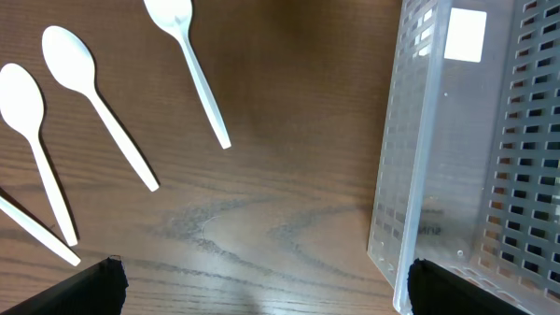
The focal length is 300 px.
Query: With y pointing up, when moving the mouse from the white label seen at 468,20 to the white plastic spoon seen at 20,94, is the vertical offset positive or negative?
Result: negative
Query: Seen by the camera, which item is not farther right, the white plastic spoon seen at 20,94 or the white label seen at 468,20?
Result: the white plastic spoon
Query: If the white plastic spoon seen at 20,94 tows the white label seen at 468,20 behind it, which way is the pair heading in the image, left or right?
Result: left
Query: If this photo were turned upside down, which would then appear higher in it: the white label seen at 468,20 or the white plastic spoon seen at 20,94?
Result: the white plastic spoon
